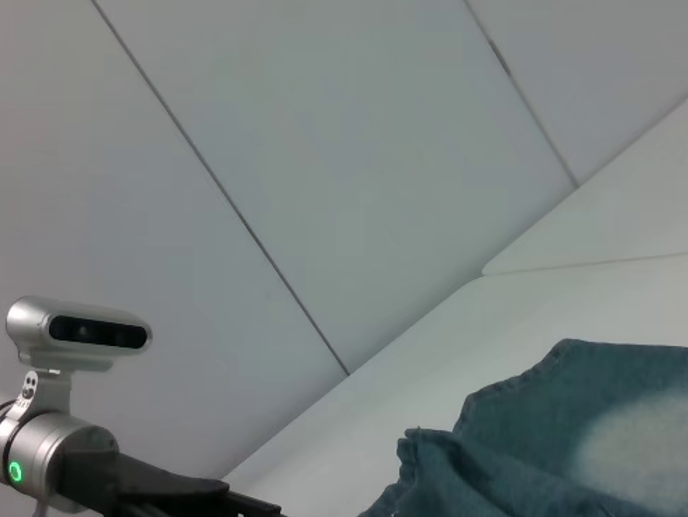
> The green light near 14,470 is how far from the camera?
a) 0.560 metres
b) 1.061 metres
a) 0.560 metres
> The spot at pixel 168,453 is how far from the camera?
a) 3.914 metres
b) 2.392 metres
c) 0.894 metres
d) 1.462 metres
c) 0.894 metres
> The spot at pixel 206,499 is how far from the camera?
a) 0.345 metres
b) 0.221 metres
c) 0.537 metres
c) 0.537 metres
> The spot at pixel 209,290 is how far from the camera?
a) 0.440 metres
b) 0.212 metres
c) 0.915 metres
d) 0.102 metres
c) 0.915 metres
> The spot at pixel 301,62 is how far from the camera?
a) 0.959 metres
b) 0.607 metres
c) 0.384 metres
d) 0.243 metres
a) 0.959 metres
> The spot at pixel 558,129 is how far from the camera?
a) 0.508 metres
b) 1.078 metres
b) 1.078 metres
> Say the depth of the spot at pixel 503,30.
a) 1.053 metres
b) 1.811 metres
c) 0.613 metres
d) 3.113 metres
a) 1.053 metres
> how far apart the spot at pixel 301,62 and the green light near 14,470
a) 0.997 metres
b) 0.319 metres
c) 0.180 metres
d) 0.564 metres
d) 0.564 metres
